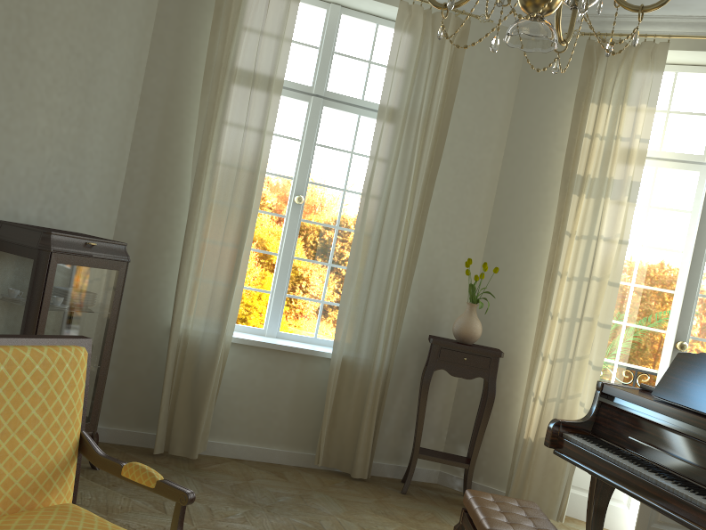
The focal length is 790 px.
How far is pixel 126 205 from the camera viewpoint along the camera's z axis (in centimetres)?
530

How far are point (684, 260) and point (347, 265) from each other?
7.83 feet

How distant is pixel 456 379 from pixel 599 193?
1.73m

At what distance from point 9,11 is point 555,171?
377 cm

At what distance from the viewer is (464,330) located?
18.4ft

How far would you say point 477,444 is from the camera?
554 cm

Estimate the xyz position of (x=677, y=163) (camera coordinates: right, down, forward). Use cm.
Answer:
(232, -73, 573)

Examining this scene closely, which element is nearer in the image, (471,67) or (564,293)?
(564,293)

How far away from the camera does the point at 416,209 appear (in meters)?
5.70

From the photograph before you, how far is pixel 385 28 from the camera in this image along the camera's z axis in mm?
6050

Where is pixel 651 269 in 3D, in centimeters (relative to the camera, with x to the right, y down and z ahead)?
(216, 3, 577)

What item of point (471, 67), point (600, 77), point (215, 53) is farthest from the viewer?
point (471, 67)

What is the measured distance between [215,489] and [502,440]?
2.20 meters

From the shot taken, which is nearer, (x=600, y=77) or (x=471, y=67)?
(x=600, y=77)

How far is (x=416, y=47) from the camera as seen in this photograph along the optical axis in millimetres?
5602

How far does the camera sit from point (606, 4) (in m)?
5.46

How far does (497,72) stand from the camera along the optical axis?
5984 mm

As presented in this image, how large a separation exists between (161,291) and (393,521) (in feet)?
7.11

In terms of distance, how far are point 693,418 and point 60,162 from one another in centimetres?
379

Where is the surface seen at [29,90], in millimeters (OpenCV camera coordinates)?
(-1868, -1008, 4536)

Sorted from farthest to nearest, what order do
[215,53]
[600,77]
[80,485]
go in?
[600,77]
[215,53]
[80,485]

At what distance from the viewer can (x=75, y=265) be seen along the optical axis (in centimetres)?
434

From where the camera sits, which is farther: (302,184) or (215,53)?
(302,184)
